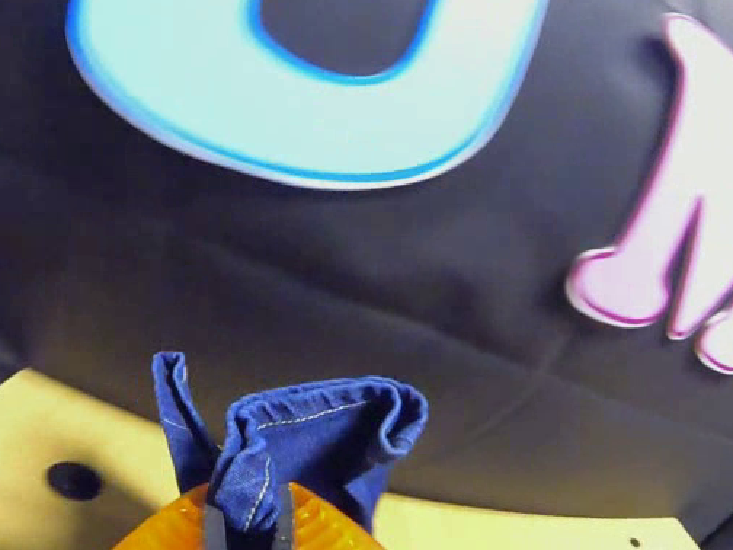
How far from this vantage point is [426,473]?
16.75 inches

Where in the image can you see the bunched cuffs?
[306, 438]

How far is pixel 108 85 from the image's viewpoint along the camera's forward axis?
0.686ft

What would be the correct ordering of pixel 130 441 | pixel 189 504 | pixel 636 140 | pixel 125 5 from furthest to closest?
pixel 130 441
pixel 636 140
pixel 125 5
pixel 189 504

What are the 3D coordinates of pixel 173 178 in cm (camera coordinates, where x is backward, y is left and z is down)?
(-25.5, 11.3, -6.7)

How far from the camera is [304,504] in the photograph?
0.117m

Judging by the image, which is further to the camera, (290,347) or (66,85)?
(290,347)

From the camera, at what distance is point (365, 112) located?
242 millimetres

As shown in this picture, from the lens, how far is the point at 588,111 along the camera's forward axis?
259 millimetres

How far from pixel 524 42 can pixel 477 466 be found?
401mm

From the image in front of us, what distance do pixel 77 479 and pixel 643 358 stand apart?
516mm

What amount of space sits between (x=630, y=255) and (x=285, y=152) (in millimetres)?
251

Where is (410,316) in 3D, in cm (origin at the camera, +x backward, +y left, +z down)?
(-31.1, -3.0, 3.1)

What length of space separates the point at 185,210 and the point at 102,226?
6.6 cm

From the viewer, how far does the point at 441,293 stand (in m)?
0.301

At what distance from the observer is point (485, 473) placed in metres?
0.422

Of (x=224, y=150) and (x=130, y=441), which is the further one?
(x=130, y=441)

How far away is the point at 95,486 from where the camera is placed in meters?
0.331
